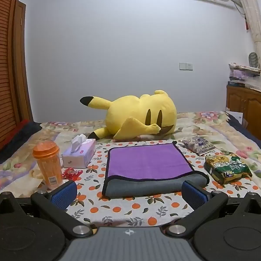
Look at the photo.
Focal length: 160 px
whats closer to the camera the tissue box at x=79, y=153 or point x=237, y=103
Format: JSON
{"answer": "tissue box at x=79, y=153"}
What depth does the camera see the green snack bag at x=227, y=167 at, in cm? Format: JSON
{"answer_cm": 44.2}
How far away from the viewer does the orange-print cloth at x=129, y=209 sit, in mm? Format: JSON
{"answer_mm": 366}
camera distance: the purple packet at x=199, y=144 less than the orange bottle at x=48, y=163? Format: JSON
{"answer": false}
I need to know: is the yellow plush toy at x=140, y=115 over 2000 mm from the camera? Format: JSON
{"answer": false}
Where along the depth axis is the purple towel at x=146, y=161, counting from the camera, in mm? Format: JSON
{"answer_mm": 589}
